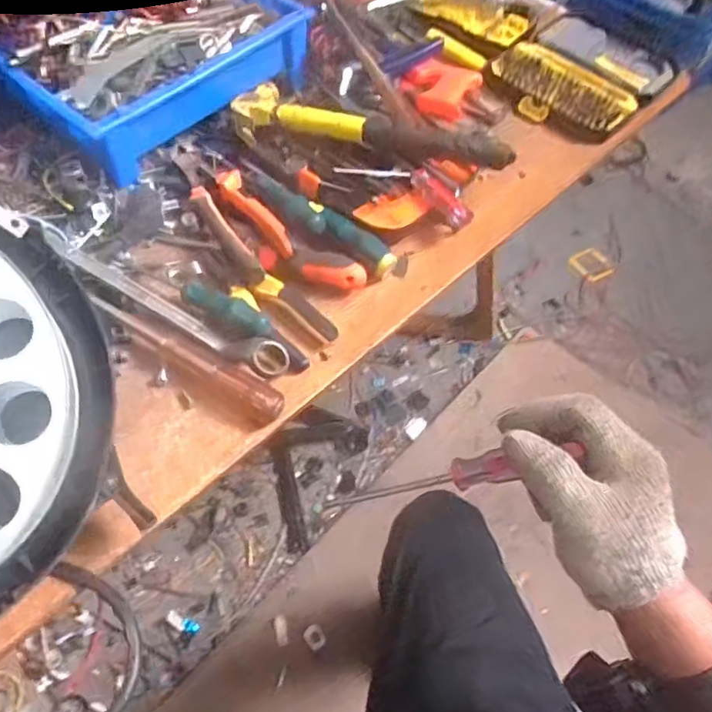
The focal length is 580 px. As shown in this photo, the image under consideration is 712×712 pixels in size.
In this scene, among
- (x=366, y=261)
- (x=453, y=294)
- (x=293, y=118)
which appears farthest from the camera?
(x=453, y=294)

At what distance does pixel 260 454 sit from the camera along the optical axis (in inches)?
48.76

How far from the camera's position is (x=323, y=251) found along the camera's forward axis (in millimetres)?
570

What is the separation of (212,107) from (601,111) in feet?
1.512

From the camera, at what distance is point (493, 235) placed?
24.81 inches

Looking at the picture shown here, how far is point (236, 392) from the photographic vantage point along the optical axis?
465 mm

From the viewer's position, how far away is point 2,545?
1.110 feet

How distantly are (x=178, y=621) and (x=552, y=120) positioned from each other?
3.252 ft

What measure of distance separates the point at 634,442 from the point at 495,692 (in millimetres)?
282

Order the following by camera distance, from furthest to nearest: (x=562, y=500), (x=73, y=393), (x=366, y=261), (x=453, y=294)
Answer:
(x=453, y=294) → (x=366, y=261) → (x=73, y=393) → (x=562, y=500)

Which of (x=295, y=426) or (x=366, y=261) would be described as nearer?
(x=366, y=261)

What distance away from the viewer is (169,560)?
3.579 feet

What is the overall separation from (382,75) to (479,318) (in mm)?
852

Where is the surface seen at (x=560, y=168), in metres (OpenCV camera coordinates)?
(0.237, -0.217, 0.687)

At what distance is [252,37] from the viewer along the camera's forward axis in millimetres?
632

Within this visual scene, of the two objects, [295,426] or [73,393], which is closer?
[73,393]

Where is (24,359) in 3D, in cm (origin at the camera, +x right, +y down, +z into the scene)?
(-20.7, 0.2, 35.6)

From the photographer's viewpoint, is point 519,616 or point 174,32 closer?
point 519,616

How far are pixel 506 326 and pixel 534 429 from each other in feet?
3.900

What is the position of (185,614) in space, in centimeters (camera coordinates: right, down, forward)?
(-30.8, 46.8, 104.5)

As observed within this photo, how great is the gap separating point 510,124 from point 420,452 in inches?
29.16

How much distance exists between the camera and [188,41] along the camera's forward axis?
62.4 centimetres

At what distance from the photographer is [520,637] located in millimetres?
543
